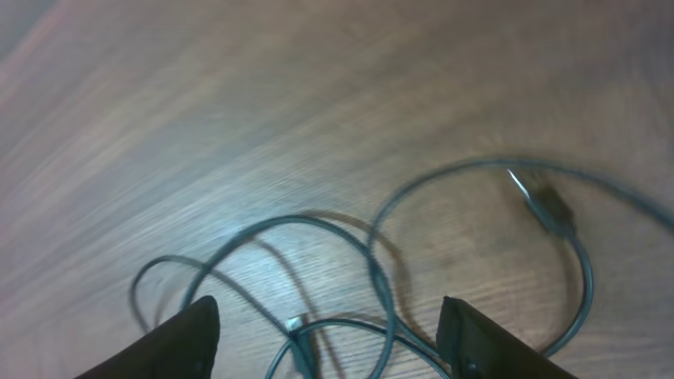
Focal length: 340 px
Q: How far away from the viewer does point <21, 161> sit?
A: approx. 0.343 meters
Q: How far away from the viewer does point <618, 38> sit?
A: approx. 0.144 meters
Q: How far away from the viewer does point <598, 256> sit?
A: approx. 0.143 meters
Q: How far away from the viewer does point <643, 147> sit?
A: approx. 0.139 meters
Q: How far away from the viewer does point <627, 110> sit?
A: approx. 0.142 meters
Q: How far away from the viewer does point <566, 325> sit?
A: approx. 0.147 meters
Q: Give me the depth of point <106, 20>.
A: approx. 0.294 meters
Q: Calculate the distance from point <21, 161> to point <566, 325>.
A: approx. 0.470 meters
